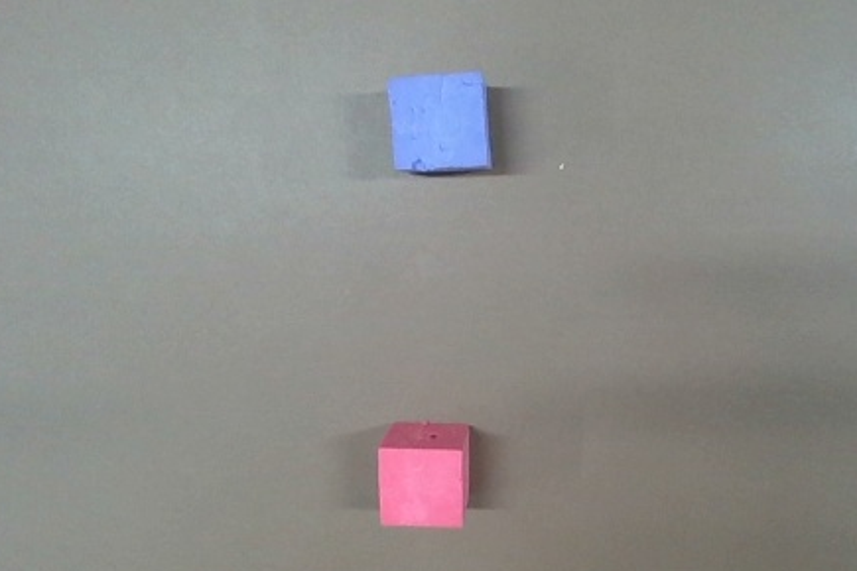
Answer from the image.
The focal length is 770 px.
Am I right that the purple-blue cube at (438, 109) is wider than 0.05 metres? yes
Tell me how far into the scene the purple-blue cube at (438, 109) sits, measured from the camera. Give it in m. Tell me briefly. 0.491 metres, roughly.
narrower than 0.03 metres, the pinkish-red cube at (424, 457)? no
